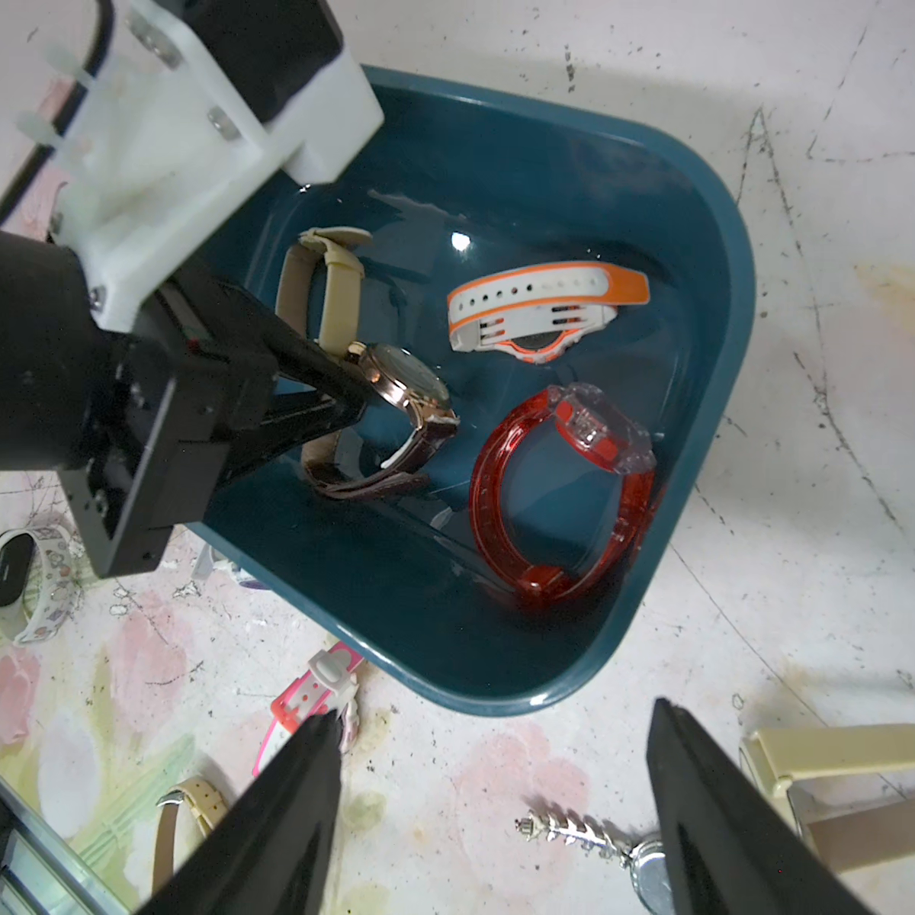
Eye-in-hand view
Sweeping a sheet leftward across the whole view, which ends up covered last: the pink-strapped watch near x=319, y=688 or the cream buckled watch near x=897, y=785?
the pink-strapped watch
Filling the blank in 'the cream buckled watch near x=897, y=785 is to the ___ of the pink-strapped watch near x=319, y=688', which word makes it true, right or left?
right
